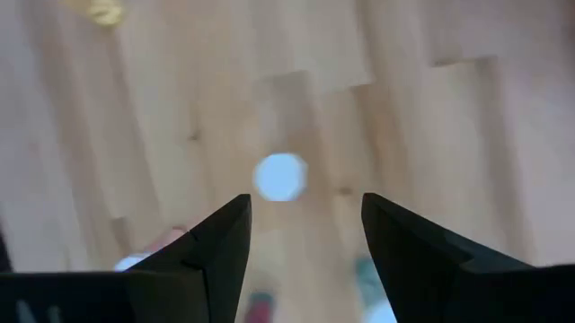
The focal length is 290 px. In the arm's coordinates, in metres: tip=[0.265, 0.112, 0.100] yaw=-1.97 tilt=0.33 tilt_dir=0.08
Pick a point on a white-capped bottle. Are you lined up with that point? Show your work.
White-capped bottle: pixel (279, 176)
Spot straight below the gripper: (323, 173)
Gap right in the picture ≈ -0.022 m
Gap up in the picture ≈ 0.005 m
Picture right, in the arm's axes = (cos(yaw), sin(yaw)) = (cos(-1.97), sin(-1.97)) = (-0.389, -0.921)
Picture up, in the arm's axes = (-sin(yaw), cos(yaw)) = (0.921, -0.389)
Move = gap right * picture right + gap up * picture up = -0.022 * (-0.389, -0.921) + 0.005 * (0.921, -0.389) = (0.013, 0.018) m
New position = tip + move = (0.265, 0.112) + (0.013, 0.018) = (0.278, 0.130) m
Distance to move = sqrt(0.013^2 + 0.018^2) = 0.022 m
Lined up (within 0.02 m)? 0.022 >= 0.02, so no
